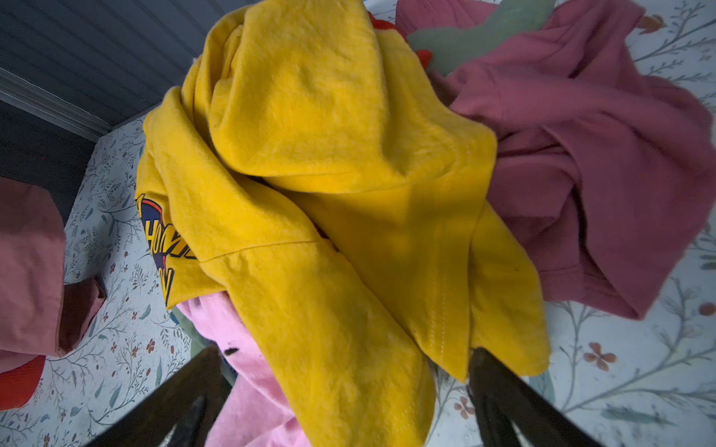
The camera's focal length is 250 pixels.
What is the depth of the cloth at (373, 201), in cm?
13.5
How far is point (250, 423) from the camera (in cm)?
18.8
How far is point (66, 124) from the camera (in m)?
0.64
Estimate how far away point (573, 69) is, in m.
0.16
